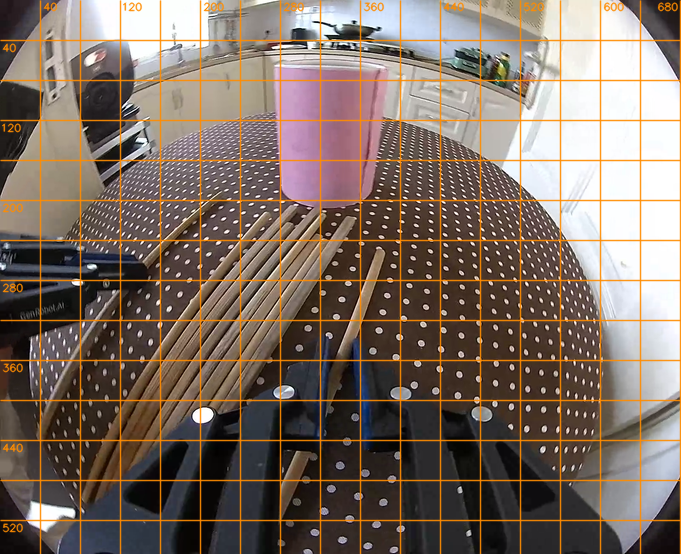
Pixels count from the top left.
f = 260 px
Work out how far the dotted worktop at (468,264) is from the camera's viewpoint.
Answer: 0.188 metres.
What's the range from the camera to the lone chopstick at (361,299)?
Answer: 0.160 metres.
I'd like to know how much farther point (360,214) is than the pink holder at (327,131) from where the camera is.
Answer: 0.047 metres.
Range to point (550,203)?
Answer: 0.409 metres.
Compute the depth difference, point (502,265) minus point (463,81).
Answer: -1.012 metres.
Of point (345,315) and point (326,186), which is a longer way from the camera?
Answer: Point (326,186).
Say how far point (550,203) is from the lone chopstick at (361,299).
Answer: 0.519 metres.
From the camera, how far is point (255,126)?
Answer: 0.336 metres.
